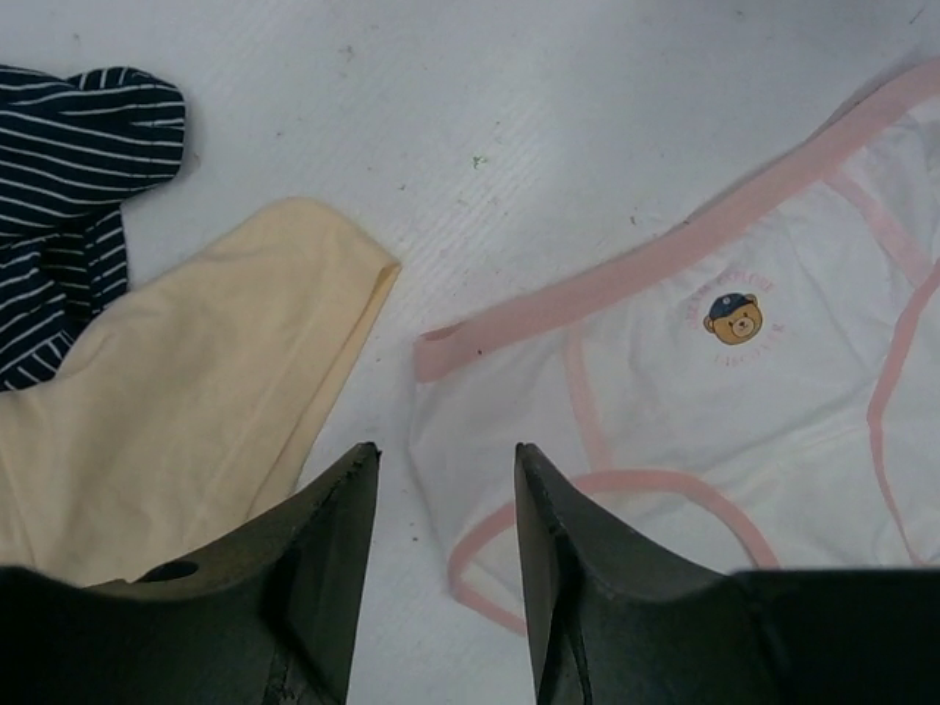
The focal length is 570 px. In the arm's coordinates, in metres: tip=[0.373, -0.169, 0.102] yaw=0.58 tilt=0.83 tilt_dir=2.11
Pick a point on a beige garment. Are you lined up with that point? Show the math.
Beige garment: at (178, 419)
Where the gripper would land, going straight down: (445, 413)
Gap right in the image: about -0.100 m
Gap up in the image: about 0.000 m
Image right, in the arm's axes = (cos(yaw), sin(yaw)) = (cos(0.58), sin(0.58)) = (0.836, 0.548)
Image up, in the arm's axes = (-sin(yaw), cos(yaw)) = (-0.548, 0.836)
Move = gap right * image right + gap up * image up = -0.100 * (0.836, 0.548) + 0.000 * (-0.548, 0.836) = (-0.084, -0.055) m
Target = tip + move = (0.373, -0.169) + (-0.084, -0.055) = (0.289, -0.224) m
Length of the move = sqrt((-0.084)^2 + (-0.055)^2) = 0.100 m
Lined up (within 0.02 m)? 0.100 >= 0.02, so no
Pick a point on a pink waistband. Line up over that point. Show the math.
Pink waistband: at (448, 348)
Where the gripper would land, going straight down: (445, 413)
Gap right in the image: about 0.001 m
Gap up in the image: about 0.027 m
Image right, in the arm's axes = (cos(yaw), sin(yaw)) = (cos(0.58), sin(0.58)) = (0.836, 0.548)
Image up, in the arm's axes = (-sin(yaw), cos(yaw)) = (-0.548, 0.836)
Move = gap right * image right + gap up * image up = 0.001 * (0.836, 0.548) + 0.027 * (-0.548, 0.836) = (-0.014, 0.023) m
Target = tip + move = (0.373, -0.169) + (-0.014, 0.023) = (0.359, -0.146) m
Length of the move = sqrt((-0.014)^2 + 0.023^2) = 0.027 m
Lined up to begin with (within 0.02 m)? 0.027 >= 0.02, so no
